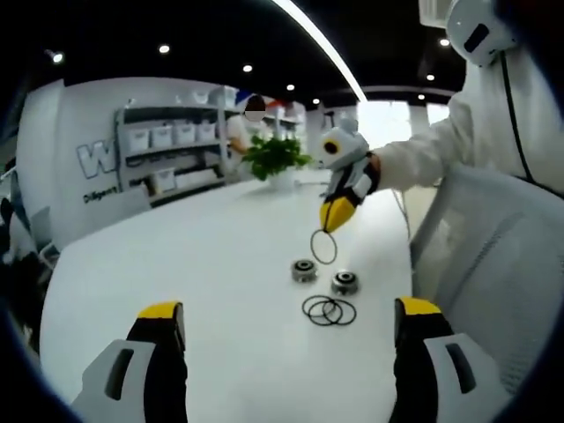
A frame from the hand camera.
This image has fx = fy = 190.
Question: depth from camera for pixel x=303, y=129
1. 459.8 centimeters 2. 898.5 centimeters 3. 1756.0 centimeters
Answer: 1

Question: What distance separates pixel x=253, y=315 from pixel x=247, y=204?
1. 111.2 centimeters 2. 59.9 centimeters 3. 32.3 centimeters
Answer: 2

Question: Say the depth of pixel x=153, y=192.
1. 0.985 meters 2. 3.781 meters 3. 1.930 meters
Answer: 3

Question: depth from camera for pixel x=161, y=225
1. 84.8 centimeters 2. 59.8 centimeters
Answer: 2

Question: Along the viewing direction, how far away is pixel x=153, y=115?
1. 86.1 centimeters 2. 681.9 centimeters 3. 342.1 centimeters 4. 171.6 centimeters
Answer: 4

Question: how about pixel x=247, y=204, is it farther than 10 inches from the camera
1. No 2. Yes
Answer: 2

